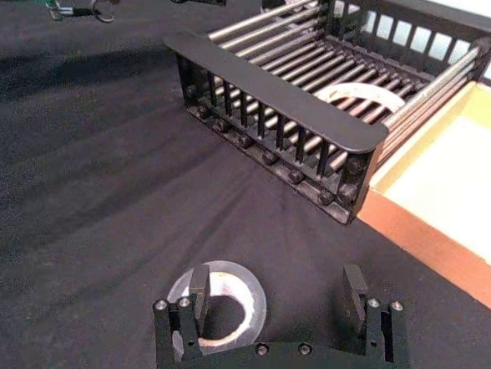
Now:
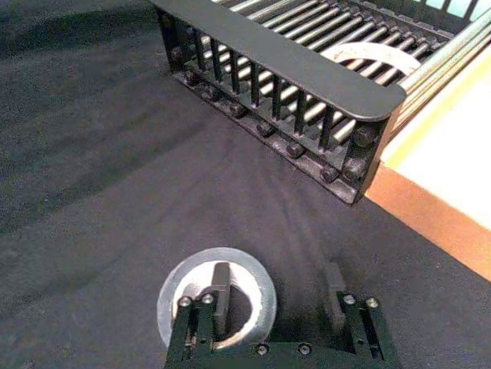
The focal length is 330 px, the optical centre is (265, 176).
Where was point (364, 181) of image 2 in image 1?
[356, 203]
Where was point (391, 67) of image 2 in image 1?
[379, 105]
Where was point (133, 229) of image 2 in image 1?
[152, 244]
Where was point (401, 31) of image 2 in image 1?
[388, 73]
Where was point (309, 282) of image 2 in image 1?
[308, 291]
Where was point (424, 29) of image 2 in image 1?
[409, 72]
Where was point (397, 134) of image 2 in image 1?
[384, 164]
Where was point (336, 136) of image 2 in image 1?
[331, 165]
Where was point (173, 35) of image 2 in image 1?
[189, 75]
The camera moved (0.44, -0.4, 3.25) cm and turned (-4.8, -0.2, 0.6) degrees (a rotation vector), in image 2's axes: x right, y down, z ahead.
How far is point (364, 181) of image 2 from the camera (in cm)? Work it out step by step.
Same point in image 1: (356, 203)
Lens distortion: small
Corrected for the turn = (356, 203) rotated by (4.8, 0.2, -0.6) degrees = (357, 174)
Parallax in x = 357 − 364 = -7 px, too small to triangulate
Depth by eye ≈ 20.3 cm
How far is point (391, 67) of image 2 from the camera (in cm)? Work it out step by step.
Same point in image 1: (379, 105)
Lens distortion: small
Corrected for the turn = (379, 105) rotated by (4.8, 0.2, -0.6) degrees = (382, 74)
Parallax in x = 382 − 391 = -9 px, too small to triangulate
Depth by eye ≈ 31.3 cm
